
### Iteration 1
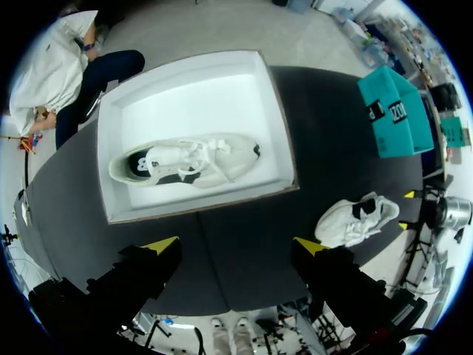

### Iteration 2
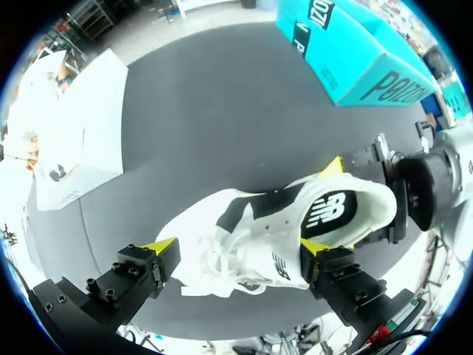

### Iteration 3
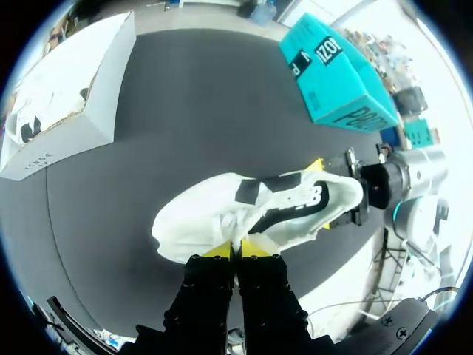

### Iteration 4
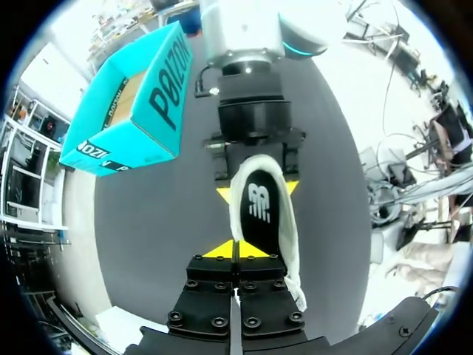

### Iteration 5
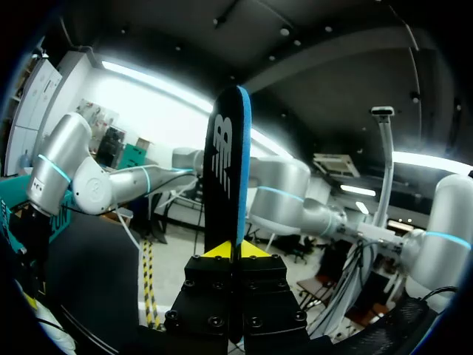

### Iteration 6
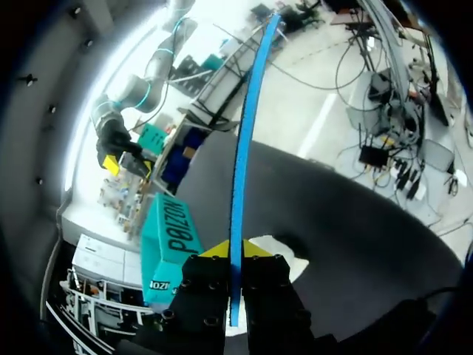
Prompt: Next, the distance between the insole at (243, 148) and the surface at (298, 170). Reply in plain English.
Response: roughly 11.8 inches

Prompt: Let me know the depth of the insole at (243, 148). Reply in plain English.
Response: The camera is 3.1 inches from the insole at (243, 148).

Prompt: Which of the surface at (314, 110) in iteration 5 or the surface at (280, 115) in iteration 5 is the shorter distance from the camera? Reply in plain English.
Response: The closer one is the surface at (314, 110) in iteration 5.

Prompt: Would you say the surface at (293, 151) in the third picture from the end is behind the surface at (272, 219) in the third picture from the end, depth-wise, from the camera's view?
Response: No

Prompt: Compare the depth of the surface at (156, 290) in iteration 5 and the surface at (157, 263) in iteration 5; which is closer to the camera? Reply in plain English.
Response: The surface at (156, 290) in iteration 5 is closest.

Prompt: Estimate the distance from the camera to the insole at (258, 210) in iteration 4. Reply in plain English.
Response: 9.1 inches.

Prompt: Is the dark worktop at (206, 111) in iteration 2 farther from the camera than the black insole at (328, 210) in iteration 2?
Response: Yes

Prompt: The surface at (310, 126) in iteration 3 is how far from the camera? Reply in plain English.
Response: About 12.4 inches.

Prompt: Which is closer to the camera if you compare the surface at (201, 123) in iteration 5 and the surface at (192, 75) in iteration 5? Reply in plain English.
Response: the surface at (192, 75) in iteration 5

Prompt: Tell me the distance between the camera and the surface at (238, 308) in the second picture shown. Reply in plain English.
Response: That's 8.1 inches.

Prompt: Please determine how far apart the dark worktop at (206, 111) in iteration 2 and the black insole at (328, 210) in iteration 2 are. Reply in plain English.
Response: About 8.9 inches.

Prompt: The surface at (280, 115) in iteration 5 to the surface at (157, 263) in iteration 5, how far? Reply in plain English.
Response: It's about 148.9 inches.

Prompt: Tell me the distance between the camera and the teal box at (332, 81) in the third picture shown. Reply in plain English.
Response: Depth: 8.8 inches.

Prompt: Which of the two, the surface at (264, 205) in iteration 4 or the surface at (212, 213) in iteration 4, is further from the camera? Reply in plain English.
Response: It would be the surface at (212, 213) in iteration 4.

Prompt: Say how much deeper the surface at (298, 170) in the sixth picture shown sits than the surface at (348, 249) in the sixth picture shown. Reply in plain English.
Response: The surface at (298, 170) in the sixth picture shown is 5.9 inches farther back.

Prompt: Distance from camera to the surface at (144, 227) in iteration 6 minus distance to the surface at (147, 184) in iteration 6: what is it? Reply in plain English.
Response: Looks like -64.7 inches.

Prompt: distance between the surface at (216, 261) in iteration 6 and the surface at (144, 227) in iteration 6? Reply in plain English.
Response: 31.2 inches or so.

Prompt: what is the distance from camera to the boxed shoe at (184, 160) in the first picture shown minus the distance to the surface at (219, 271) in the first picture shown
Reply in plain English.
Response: Something like -4.1 inches.

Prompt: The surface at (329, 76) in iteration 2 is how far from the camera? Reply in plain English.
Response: It's roughly 7.4 inches from the lens.

